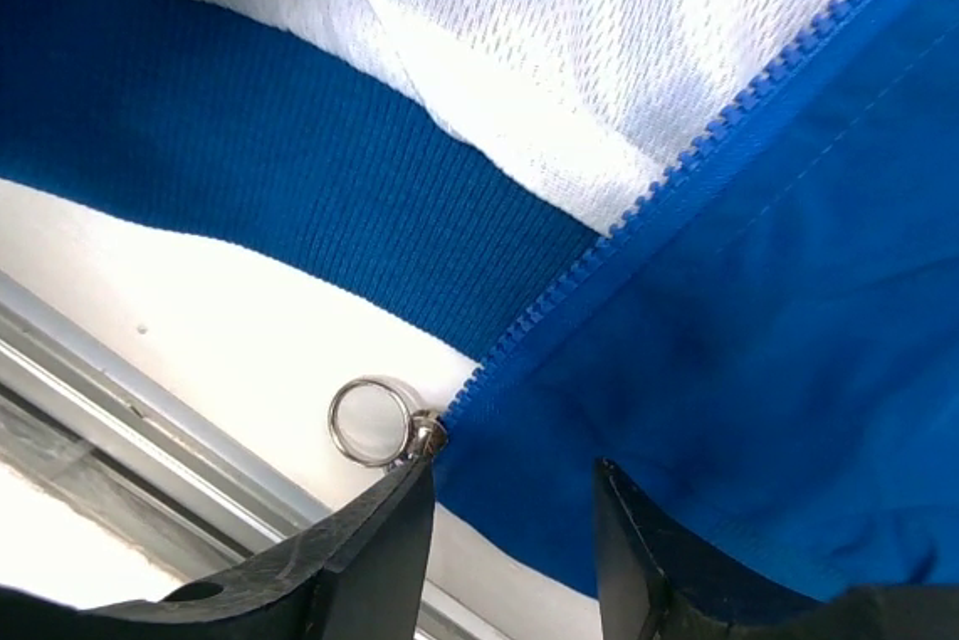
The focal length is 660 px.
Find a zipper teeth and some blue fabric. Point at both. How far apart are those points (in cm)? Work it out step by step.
Zipper teeth: at (810, 37), depth ≈ 11.8 cm
Blue fabric: at (153, 108), depth ≈ 12.4 cm
Offset across the image ≈ 12.3 cm
Depth offset = 12.4 - 11.8 = 0.6 cm
Total distance = sqrt(offset across the image^2 + depth offset^2) = sqrt(12.3^2 + 0.6^2) = 12.3 cm
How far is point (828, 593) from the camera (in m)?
0.165
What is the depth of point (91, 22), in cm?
11.8
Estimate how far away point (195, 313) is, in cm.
14.6
